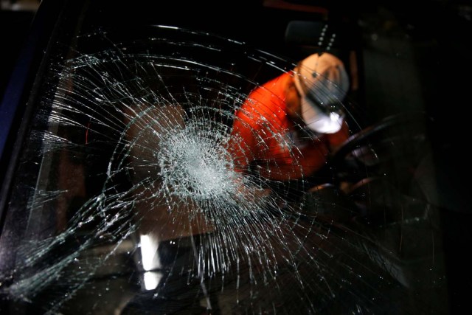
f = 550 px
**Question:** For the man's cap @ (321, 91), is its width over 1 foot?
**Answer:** no

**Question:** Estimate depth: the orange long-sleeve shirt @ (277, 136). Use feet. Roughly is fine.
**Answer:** The distance between the lens and the orange long-sleeve shirt @ (277, 136) is 6 feet.

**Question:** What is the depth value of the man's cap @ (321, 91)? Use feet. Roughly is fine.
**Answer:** Looking through the camera, the man's cap @ (321, 91) is about 6 feet away.

